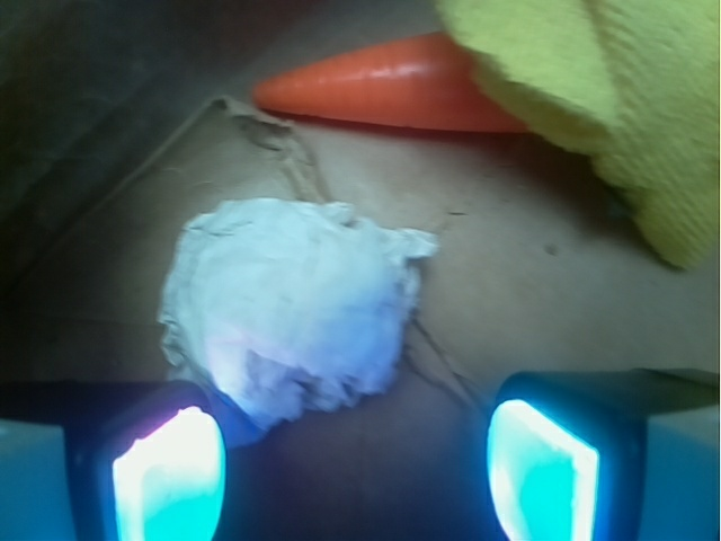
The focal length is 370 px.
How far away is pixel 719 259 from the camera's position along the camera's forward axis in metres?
0.097
